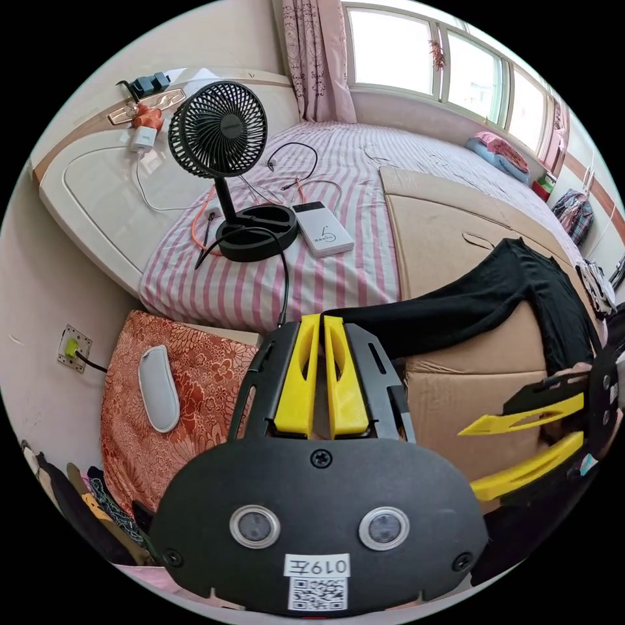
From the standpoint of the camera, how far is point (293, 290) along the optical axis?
14.69 inches

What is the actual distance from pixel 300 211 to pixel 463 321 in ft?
1.566

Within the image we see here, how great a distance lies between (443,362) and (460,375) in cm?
4.4

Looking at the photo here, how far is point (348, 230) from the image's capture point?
0.448 m

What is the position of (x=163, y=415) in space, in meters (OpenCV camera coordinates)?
(-0.316, 0.204, 0.271)

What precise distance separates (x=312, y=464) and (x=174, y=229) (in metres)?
0.684

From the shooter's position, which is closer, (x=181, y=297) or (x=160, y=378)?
(x=160, y=378)

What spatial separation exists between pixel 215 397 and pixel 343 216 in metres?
0.551

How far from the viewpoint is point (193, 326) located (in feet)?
1.311

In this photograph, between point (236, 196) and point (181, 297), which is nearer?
point (181, 297)

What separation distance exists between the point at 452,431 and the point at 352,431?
29.9 cm

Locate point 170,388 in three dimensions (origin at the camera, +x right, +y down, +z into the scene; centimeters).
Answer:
(-30.1, 14.9, 29.7)

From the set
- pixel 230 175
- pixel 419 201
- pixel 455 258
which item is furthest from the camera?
pixel 419 201

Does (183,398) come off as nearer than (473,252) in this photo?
Yes

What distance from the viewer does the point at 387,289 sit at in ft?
1.176

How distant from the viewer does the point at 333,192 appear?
0.545 m

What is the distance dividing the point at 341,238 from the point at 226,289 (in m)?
0.289

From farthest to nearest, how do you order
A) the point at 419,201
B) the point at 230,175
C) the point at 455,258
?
the point at 419,201, the point at 455,258, the point at 230,175

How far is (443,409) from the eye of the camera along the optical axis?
232 millimetres

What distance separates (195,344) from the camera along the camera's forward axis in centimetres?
35.2

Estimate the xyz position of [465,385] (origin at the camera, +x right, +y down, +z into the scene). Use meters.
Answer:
(0.265, 0.119, 0.243)

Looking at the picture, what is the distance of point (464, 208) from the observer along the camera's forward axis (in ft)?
1.572

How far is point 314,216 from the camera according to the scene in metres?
0.446
